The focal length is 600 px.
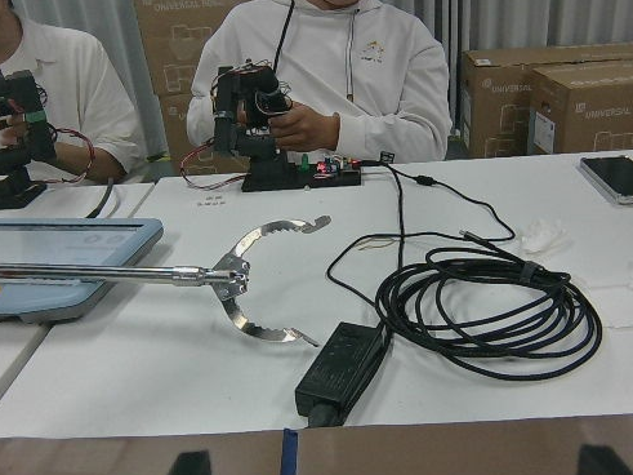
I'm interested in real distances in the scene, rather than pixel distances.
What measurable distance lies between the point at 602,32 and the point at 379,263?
2846 millimetres

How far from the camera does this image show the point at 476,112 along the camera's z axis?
2792mm

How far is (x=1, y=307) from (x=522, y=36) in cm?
294.8

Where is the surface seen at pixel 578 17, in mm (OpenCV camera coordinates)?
(1318, -1109, 2969)

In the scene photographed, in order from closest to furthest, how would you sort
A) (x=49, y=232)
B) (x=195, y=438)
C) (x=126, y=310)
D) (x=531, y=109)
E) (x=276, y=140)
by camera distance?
(x=195, y=438), (x=126, y=310), (x=49, y=232), (x=276, y=140), (x=531, y=109)

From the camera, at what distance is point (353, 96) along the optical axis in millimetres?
1268

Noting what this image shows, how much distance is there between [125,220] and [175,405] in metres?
0.359

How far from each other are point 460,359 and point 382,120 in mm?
726

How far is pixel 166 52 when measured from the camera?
2.648m

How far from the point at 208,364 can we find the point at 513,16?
2.902 meters

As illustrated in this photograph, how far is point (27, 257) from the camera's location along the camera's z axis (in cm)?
78.3

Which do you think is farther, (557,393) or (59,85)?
(59,85)

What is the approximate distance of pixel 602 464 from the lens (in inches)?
5.07

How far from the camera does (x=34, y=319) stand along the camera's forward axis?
0.680m

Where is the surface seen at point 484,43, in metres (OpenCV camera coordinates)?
(0.860, -0.996, 3.050)

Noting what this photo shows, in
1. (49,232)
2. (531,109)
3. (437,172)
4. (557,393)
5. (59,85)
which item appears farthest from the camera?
(531,109)

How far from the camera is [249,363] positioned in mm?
601

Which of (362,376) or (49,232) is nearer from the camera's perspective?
(362,376)

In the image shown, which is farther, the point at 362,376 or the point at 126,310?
the point at 126,310

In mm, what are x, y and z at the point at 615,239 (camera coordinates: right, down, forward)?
(380, 2, 744)

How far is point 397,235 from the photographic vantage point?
0.812m

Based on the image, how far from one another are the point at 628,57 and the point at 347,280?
2.532 m

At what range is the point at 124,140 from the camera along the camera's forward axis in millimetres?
1352
